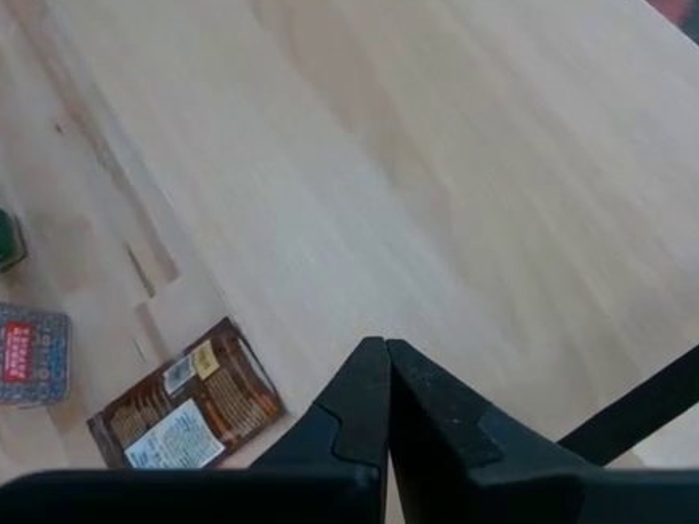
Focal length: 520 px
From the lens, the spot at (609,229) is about 18.3 cm away.
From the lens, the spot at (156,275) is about 37.4 cm away.
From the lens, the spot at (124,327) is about 36.9 cm away.
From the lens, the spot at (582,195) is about 18.8 cm away.
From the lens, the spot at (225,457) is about 32.7 cm away.
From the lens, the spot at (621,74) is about 19.8 cm away.
